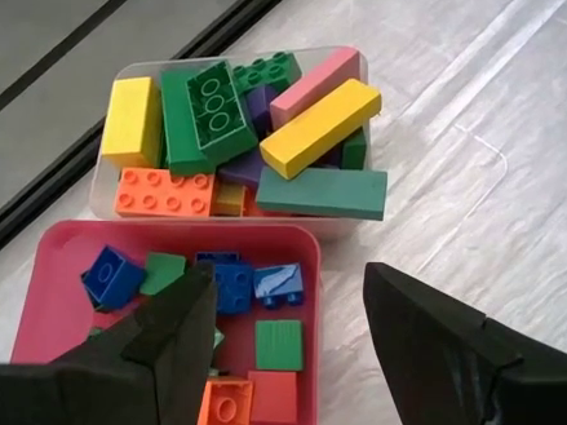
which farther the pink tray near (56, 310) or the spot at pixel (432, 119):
The spot at pixel (432, 119)
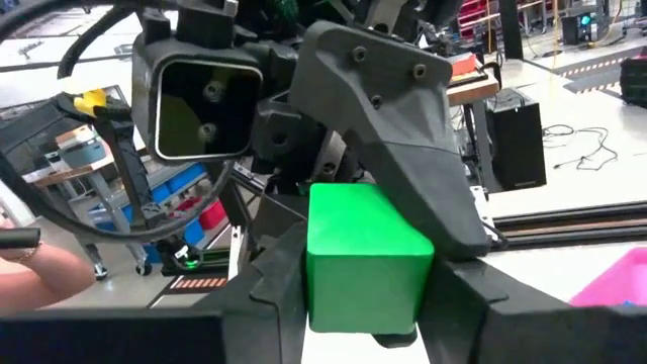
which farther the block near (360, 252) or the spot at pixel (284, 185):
The spot at pixel (284, 185)
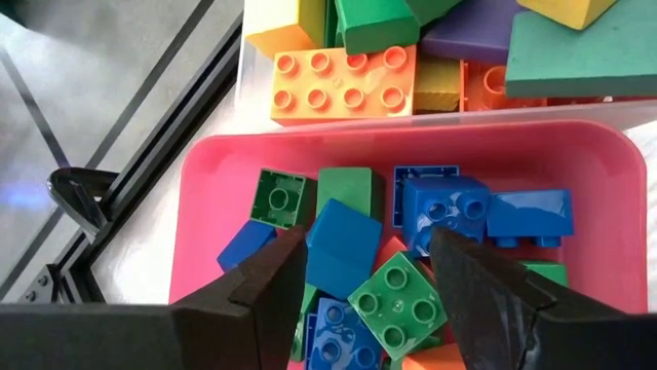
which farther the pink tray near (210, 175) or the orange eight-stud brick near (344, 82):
The pink tray
